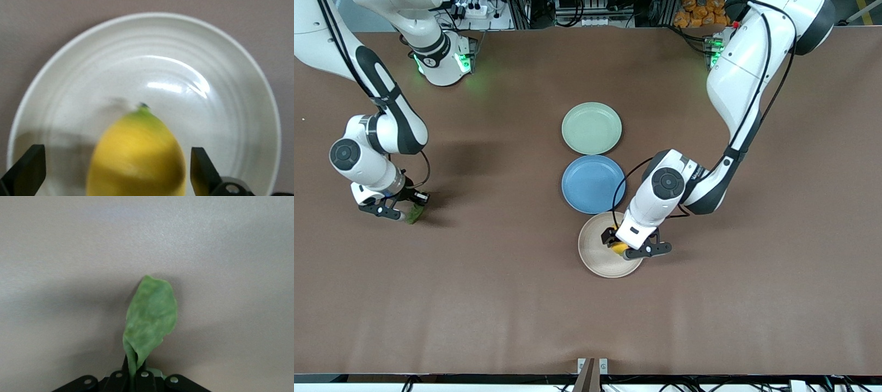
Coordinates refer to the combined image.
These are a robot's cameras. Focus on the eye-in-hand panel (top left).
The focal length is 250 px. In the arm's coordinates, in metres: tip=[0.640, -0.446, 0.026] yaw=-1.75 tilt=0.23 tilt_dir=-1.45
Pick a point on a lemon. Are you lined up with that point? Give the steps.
Lemon: at (137, 168)
Where the gripper would land: (118, 158)
Offset right in the image ≈ 0.006 m
Offset up in the image ≈ 0.007 m (measured parallel to the ground, though from here the point appears below the landing spot)
Image right, in the arm's axes = (cos(yaw), sin(yaw)) = (cos(-1.75), sin(-1.75)) = (-0.178, -0.984)
Image up, in the arm's axes = (-sin(yaw), cos(yaw)) = (0.984, -0.178)
Move = offset right × image right + offset up × image up = 0.006 × (-0.178, -0.984) + 0.007 × (0.984, -0.178) = (0.006, -0.007) m
Target = tip + move = (0.640, -0.446) + (0.006, -0.007) = (0.646, -0.453) m
Distance to move = √(0.006² + (-0.007)²) = 0.009 m
Lined up (within 0.02 m)? 0.009 < 0.02, so yes
